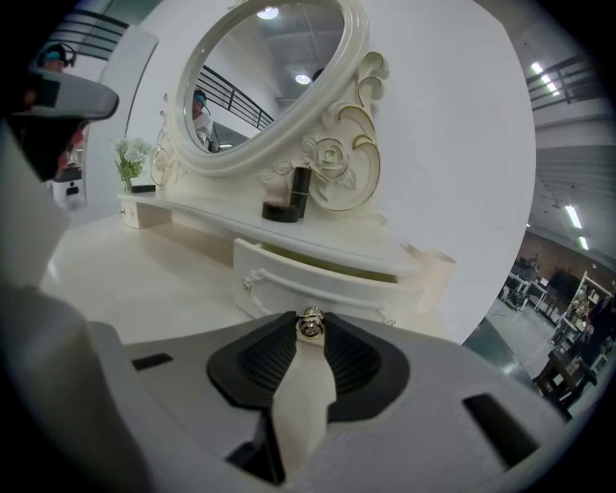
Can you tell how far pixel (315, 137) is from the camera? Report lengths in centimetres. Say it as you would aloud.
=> Twenty-one centimetres.
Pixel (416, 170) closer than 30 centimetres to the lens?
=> Yes.
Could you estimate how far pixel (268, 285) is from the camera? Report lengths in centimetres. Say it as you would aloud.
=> Twelve centimetres.
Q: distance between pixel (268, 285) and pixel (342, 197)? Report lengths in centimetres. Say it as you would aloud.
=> Eighteen centimetres.
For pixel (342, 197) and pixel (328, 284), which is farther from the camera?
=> Pixel (342, 197).
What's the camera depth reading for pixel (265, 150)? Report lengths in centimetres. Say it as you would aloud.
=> Twenty-two centimetres.
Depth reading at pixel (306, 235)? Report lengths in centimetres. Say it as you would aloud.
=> Fourteen centimetres.
